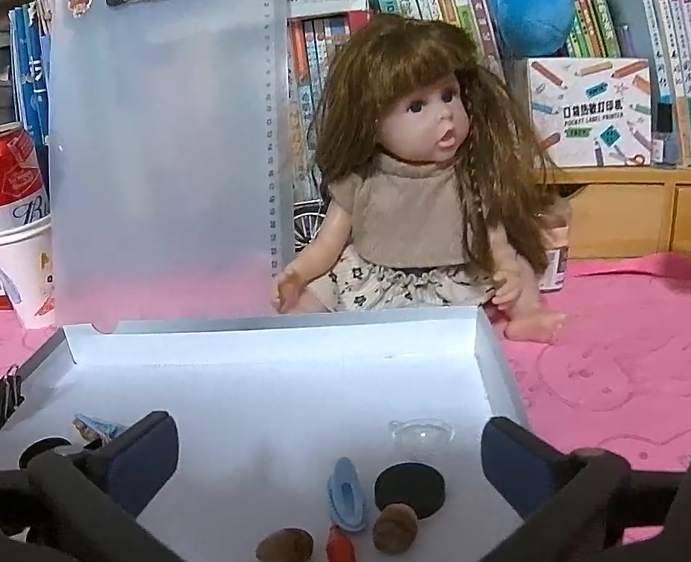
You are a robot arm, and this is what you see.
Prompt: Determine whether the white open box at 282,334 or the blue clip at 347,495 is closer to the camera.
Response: The blue clip.

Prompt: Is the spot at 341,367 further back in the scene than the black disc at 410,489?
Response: yes

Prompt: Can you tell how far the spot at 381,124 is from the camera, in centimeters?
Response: 36.3 centimeters, roughly.

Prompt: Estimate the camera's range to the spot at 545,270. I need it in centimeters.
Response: About 40.0 centimeters.

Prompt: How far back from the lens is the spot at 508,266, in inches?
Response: Around 14.2 inches.

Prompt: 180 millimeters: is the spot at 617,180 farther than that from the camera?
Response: yes

